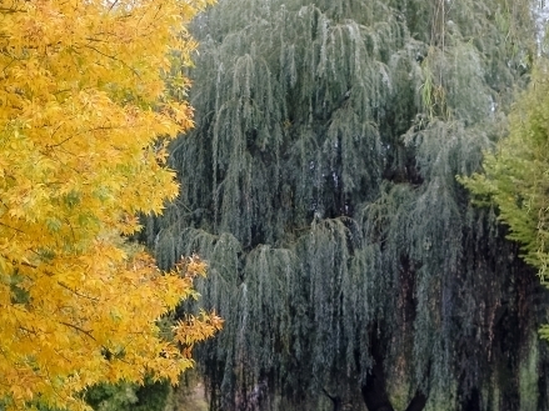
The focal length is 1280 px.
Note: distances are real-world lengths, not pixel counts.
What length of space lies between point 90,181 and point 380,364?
49.7 ft

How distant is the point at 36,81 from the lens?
10356 mm

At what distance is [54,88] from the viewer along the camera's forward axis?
10759mm

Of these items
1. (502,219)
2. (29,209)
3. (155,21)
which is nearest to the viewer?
(29,209)

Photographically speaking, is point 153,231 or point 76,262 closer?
point 76,262

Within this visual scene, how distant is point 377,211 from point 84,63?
42.9 feet

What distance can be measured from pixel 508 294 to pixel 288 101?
17.8 feet

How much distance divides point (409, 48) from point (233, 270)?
17.1ft

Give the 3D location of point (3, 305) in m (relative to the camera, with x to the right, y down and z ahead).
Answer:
(-2.28, 0.84, 10.65)

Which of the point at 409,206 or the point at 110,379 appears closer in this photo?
the point at 110,379

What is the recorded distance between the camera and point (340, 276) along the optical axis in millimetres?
22596

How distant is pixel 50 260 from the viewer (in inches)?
425

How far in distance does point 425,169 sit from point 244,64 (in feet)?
12.3

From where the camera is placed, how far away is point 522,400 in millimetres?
26020

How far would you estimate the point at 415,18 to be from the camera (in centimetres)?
2449

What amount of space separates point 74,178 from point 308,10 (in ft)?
46.0

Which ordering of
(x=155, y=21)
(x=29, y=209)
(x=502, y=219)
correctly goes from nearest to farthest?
(x=29, y=209)
(x=155, y=21)
(x=502, y=219)

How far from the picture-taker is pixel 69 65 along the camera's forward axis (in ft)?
35.5

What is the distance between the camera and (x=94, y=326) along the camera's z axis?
35.7ft

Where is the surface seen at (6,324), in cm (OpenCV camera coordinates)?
(-224, 99, 1058)

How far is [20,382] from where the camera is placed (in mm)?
10575

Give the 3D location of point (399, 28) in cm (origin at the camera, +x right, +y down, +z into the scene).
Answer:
(232, -331, 2407)
